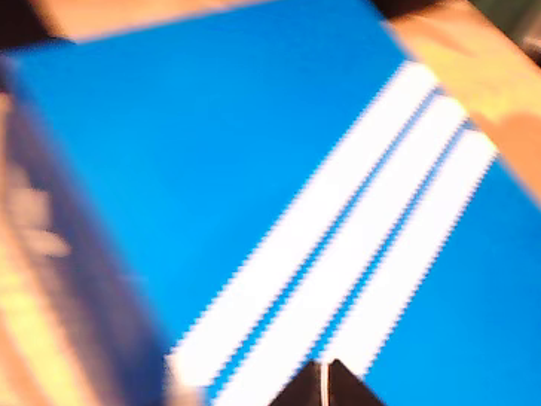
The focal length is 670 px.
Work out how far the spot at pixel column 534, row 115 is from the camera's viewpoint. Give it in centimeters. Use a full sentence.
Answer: The spot at pixel column 534, row 115 is at a depth of 66.2 cm.
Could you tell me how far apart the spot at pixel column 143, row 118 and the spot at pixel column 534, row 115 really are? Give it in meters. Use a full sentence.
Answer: A string stretched from the spot at pixel column 143, row 118 to the spot at pixel column 534, row 115 would measure 0.473 m.
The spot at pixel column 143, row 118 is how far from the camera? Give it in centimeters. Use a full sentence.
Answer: The spot at pixel column 143, row 118 has a depth from the camera of 31.8 cm.
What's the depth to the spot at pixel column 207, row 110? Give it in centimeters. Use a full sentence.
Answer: In this image, the depth of the spot at pixel column 207, row 110 is roughly 33.5 cm.
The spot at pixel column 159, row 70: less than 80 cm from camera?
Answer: yep
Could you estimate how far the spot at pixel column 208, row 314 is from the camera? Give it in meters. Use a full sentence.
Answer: The depth of the spot at pixel column 208, row 314 is 0.267 m.
